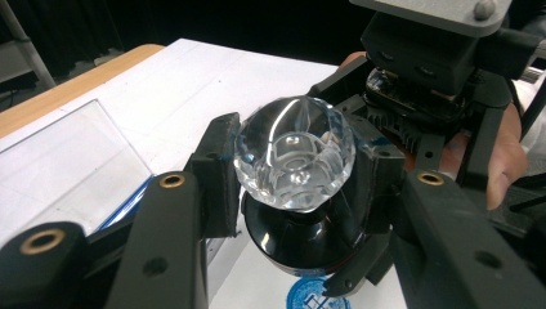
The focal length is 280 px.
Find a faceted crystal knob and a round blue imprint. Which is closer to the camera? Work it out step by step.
Faceted crystal knob: pixel (294, 144), depth ≈ 9.3 cm
Round blue imprint: pixel (305, 289), depth ≈ 20.4 cm
Depths: 9.3 < 20.4
Closer to the camera: faceted crystal knob
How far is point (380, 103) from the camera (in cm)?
14.7
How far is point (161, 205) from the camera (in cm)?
6.7
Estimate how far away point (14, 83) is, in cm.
149.2
